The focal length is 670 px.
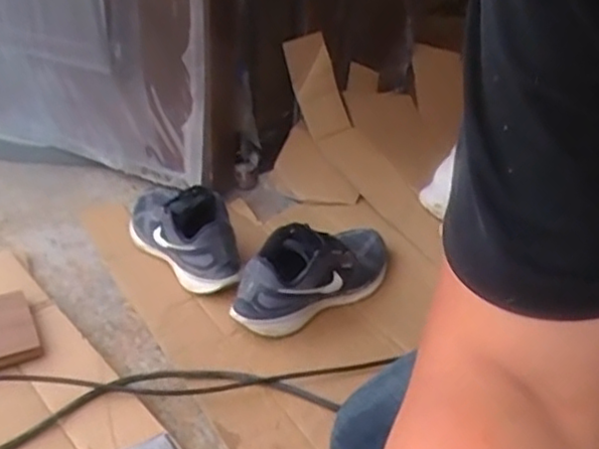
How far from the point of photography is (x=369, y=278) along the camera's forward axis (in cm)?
101.3

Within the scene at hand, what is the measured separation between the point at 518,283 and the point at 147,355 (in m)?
0.71

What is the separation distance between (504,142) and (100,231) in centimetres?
97.3

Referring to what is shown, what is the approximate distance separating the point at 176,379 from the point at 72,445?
0.461ft

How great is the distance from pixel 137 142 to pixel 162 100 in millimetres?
104

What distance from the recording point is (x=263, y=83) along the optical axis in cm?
132.8

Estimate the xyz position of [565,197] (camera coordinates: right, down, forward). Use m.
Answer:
(0.102, -0.010, 0.257)

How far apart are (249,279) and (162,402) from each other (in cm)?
20.1

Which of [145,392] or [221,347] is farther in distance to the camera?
[221,347]

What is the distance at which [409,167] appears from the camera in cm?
147.3

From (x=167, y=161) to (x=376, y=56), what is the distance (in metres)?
0.50

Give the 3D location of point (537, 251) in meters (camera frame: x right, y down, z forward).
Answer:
(0.094, 0.011, 0.266)

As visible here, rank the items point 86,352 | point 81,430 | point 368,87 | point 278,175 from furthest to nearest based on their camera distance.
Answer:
point 368,87, point 278,175, point 86,352, point 81,430

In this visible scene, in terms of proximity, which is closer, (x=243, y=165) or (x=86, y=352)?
(x=86, y=352)

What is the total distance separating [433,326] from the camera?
31.8 centimetres

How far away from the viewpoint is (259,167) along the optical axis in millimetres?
1388

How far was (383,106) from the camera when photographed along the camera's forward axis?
1.44 meters

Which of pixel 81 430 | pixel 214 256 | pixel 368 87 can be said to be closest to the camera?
pixel 81 430

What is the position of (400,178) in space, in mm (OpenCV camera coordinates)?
(210, -96, 1399)

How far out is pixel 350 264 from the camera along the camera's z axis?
993 millimetres

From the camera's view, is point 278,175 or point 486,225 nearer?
point 486,225

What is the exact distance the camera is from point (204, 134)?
3.975ft

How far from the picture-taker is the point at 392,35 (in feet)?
4.70
